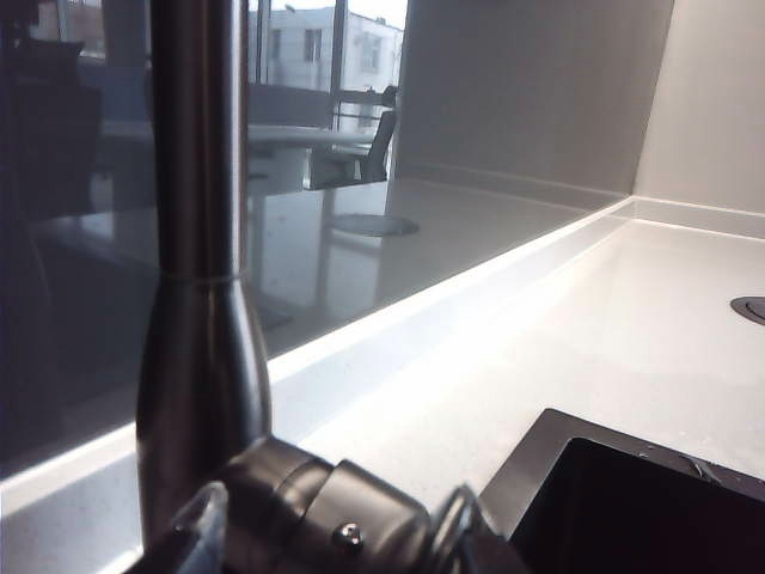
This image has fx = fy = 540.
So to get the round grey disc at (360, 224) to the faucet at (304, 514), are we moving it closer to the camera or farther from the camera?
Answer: closer
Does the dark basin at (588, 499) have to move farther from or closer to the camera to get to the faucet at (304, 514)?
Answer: closer
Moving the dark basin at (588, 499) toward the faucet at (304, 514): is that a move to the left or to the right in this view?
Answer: left
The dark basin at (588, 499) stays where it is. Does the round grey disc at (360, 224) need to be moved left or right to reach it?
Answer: right
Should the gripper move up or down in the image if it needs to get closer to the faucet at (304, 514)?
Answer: down
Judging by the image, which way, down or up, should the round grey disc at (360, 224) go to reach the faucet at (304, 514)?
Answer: down
